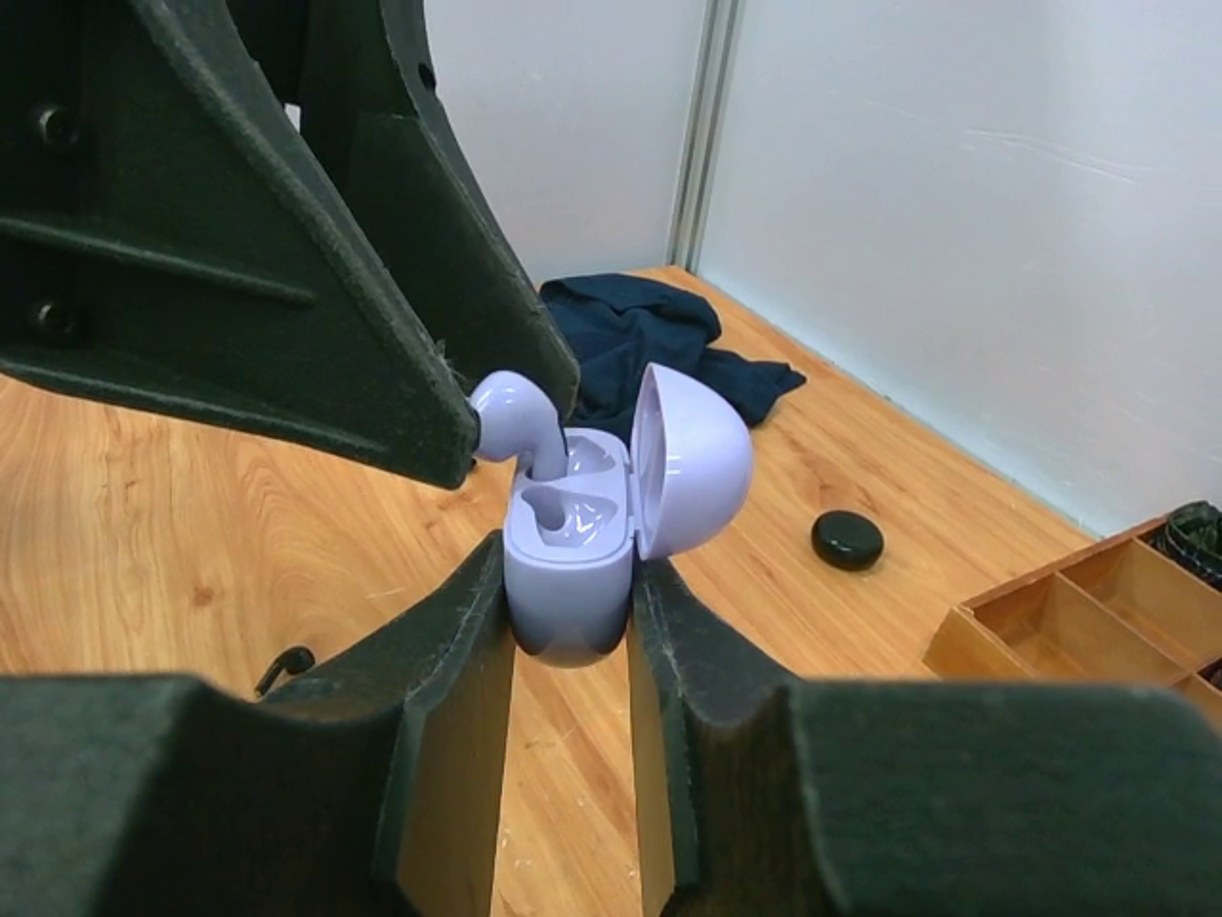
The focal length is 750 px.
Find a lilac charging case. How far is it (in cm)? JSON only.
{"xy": [655, 497], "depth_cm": 11.5}
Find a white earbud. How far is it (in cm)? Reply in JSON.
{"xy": [520, 421], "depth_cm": 12.1}
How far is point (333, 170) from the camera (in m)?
0.16
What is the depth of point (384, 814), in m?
0.06
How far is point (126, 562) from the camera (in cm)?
44.6
